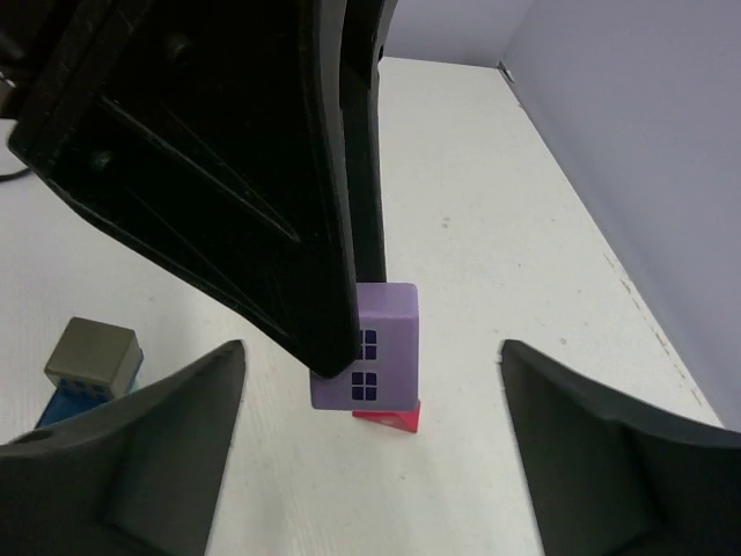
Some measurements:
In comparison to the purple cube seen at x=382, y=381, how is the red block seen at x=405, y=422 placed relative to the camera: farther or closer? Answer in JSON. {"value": "farther"}
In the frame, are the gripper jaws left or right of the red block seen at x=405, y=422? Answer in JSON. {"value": "left"}
